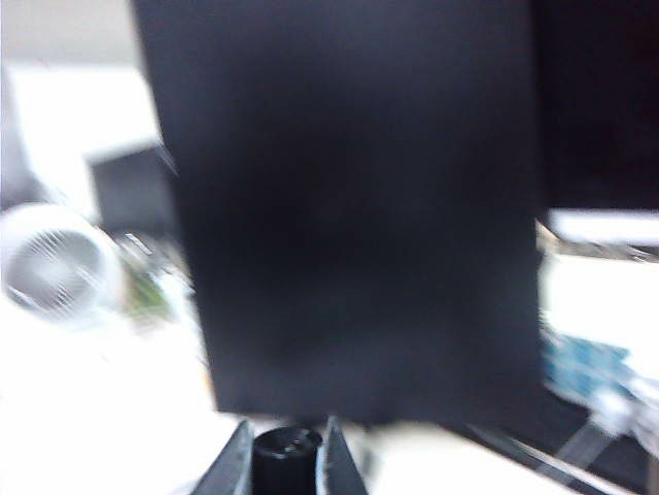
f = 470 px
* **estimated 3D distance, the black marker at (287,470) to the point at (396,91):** 14.4 inches
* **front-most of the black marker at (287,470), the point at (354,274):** The black marker at (287,470)
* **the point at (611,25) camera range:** 12.9 inches
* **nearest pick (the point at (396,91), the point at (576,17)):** The point at (576,17)
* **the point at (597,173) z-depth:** 14.1 inches
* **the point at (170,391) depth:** 28.7 inches
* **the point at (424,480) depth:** 18.3 inches
